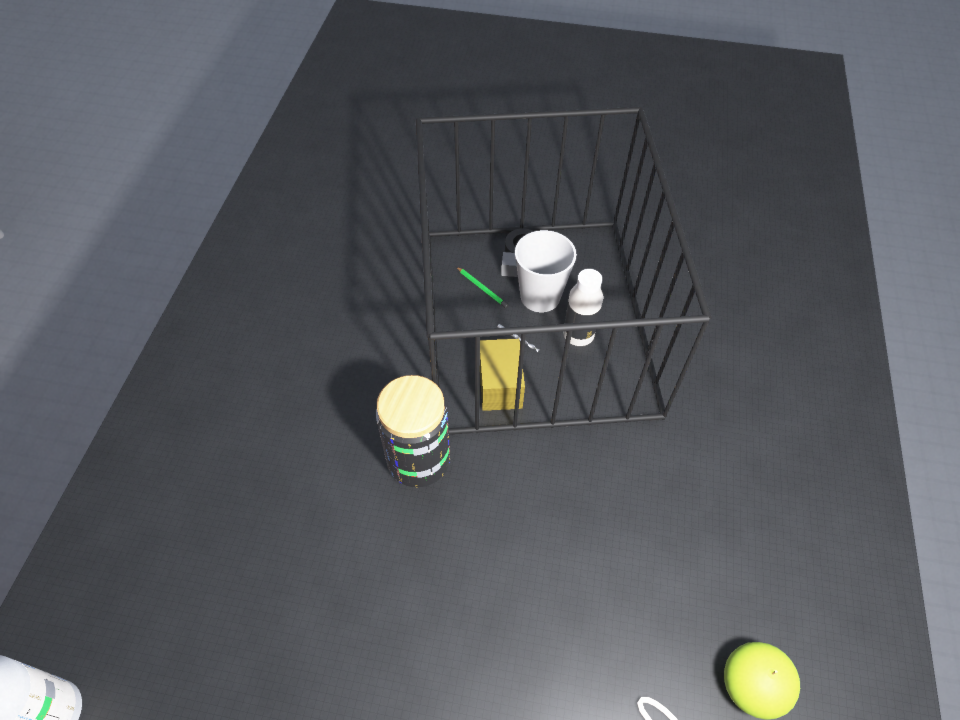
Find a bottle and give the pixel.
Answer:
(584, 305)

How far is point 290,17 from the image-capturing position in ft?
8.517

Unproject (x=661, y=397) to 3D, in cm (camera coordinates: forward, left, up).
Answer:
(93.7, -23.7, -4.9)

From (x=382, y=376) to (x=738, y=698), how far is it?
1.833 ft

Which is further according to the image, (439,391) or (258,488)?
(258,488)

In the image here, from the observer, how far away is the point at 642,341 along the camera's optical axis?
0.989m

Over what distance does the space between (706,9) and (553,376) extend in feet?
7.389

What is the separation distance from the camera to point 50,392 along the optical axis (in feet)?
5.626

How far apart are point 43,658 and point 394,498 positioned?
0.405 meters

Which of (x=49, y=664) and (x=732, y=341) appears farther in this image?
(x=732, y=341)

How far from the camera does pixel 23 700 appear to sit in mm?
642

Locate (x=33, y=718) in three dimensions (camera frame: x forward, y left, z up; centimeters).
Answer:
(66.2, 41.3, -33.1)

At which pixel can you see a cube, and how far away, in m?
(509, 265), 1.042 m

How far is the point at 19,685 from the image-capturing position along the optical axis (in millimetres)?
638

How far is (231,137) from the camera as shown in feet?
7.316

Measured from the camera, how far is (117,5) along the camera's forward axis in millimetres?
2633

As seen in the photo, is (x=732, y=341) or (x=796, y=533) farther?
(x=732, y=341)

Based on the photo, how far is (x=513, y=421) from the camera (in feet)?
2.959

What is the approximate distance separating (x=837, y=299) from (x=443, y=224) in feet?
1.952
